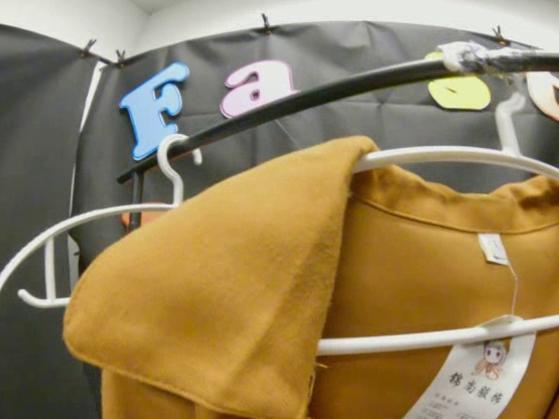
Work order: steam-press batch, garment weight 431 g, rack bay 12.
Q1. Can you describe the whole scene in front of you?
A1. A mustard-coloured garment hangs from a dark rail, with white hangers in view and a printed tag inside its collar. Behind it, colourful letters are stuck on a black backdrop, with a pale wall showing above.

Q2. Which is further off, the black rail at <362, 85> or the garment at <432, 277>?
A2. The black rail is further.

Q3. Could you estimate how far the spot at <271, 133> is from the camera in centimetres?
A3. Looks like 77.4 centimeters.

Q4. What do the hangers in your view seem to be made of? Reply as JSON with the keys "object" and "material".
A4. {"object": "hangers", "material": "plastic"}

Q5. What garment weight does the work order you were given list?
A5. The work order lists a garment weight of 431 g.

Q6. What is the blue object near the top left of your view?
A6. A decorative letter F

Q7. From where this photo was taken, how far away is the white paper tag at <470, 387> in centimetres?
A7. That's 11.3 centimeters.

